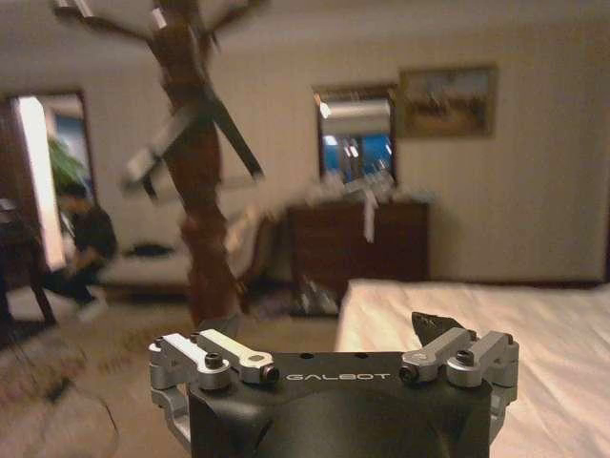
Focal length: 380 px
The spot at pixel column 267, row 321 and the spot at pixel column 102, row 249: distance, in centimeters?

About 162.6 cm, straight-line.

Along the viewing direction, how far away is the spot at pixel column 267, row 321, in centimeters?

It's 302.7 cm away.

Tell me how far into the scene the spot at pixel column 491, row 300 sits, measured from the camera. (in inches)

Its depth is about 59.1 in.

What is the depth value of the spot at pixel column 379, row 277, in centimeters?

315.3 cm.

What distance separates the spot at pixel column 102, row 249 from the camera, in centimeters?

Looks like 331.5 cm.

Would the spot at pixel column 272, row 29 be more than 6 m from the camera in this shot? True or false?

false

